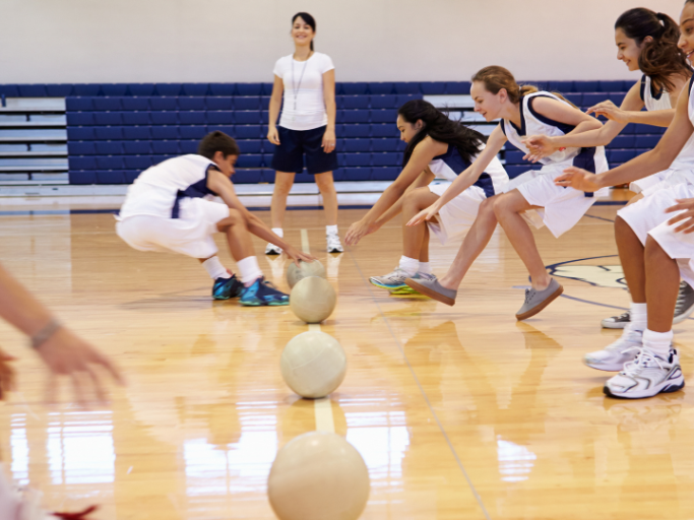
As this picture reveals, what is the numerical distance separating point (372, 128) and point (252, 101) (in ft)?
5.93

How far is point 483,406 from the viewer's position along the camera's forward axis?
2.28m

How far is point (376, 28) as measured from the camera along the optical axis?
11468mm

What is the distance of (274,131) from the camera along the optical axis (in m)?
6.48

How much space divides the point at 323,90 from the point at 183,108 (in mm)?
5427

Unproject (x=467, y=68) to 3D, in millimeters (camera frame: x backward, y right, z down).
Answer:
(-11610, 1850, -2927)

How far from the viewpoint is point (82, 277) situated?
16.1ft

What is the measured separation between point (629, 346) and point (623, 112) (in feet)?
3.22

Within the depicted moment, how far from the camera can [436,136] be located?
430cm

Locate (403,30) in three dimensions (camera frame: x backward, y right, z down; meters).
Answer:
(-11.49, 0.86, -3.45)

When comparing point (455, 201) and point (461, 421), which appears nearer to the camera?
point (461, 421)

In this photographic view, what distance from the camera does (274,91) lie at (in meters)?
6.46

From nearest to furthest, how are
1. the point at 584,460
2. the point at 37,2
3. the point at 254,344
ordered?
the point at 584,460 < the point at 254,344 < the point at 37,2

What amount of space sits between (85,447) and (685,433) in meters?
1.59

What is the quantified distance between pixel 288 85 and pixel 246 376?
4044 millimetres

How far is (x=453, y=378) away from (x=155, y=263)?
3509 millimetres

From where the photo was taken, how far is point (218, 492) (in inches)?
68.0

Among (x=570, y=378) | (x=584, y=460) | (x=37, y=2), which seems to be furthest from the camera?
(x=37, y=2)

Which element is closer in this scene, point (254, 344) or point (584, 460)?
point (584, 460)

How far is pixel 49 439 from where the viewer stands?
2079 mm

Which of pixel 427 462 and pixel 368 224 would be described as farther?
pixel 368 224

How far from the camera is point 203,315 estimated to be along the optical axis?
3.81 metres

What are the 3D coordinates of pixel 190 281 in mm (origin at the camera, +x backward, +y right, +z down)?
(-4834, -980, 137)
